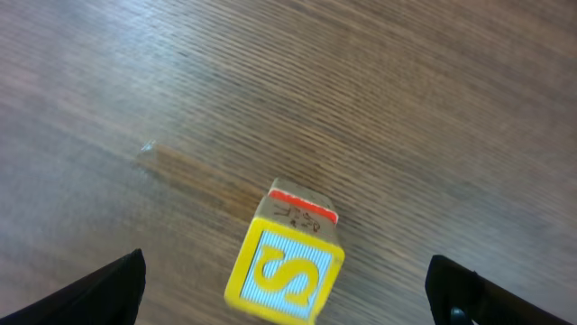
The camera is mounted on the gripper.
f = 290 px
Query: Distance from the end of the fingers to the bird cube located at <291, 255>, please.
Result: From the fingertips, the distance to the bird cube located at <291, 255> comes to 11mm.
